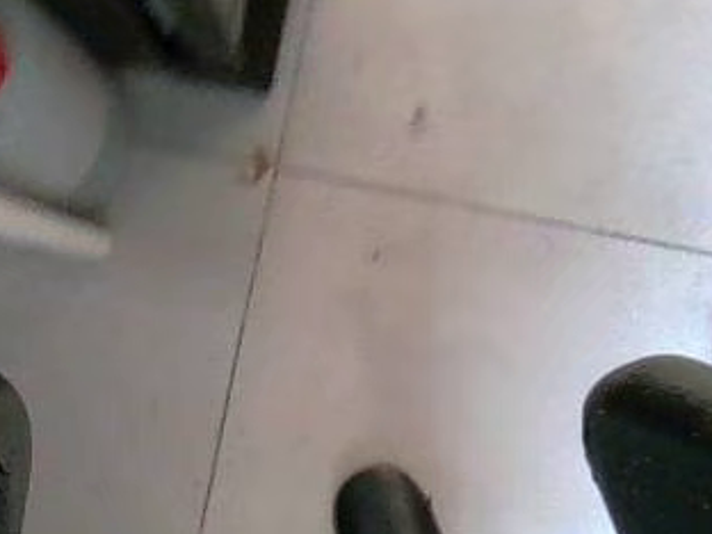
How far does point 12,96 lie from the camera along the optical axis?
1.485ft

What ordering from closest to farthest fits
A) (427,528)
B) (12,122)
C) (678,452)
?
(678,452), (12,122), (427,528)

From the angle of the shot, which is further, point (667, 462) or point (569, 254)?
point (569, 254)

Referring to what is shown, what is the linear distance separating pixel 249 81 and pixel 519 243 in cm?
21.4

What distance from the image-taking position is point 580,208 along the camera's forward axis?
0.654 m

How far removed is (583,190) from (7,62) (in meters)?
0.385

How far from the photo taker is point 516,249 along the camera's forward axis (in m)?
0.653

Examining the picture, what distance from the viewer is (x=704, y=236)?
65.3 centimetres

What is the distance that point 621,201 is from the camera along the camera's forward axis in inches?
25.73

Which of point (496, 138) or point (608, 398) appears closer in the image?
point (608, 398)

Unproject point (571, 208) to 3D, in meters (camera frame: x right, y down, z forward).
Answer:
(0.144, -0.038, 0.654)

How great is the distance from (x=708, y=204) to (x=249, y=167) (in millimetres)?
309

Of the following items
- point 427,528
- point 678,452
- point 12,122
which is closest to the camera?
point 678,452

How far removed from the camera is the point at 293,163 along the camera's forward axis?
657 mm

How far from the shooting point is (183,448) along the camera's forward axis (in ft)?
2.139

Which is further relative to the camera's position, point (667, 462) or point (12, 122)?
point (12, 122)

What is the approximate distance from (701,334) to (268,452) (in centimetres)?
30.5

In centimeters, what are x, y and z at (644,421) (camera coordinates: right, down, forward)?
(2.8, 1.5, 9.3)

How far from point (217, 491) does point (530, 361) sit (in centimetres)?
23.8

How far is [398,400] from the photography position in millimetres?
652

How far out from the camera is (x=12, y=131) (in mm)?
463

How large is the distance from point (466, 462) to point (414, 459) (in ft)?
0.119

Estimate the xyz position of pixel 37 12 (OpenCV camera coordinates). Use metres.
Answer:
(-0.163, -0.130, 0.474)
